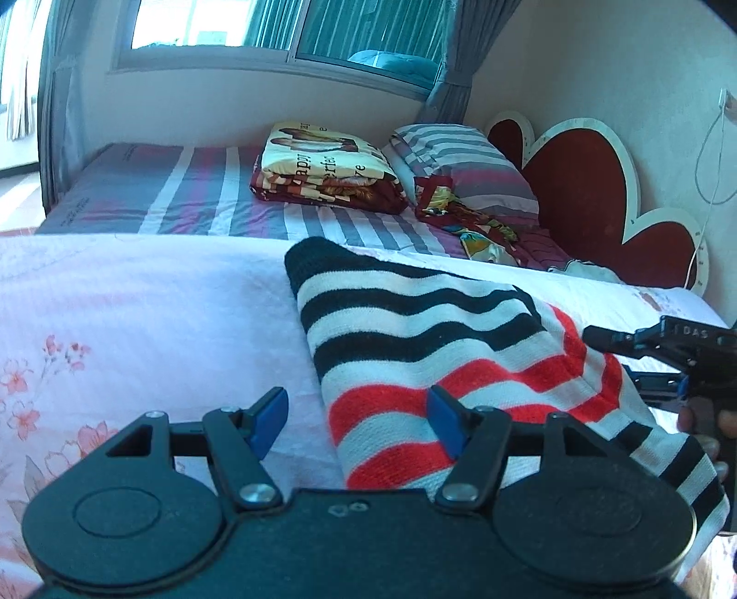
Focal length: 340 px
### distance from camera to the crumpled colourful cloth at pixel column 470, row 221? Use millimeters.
1157

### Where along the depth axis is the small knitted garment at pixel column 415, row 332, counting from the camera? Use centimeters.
19.7

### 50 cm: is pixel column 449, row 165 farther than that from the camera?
yes

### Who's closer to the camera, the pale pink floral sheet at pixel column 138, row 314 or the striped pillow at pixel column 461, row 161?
pale pink floral sheet

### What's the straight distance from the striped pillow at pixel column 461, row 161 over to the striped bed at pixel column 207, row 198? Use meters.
0.907

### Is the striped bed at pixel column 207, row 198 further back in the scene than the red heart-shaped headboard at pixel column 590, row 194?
no

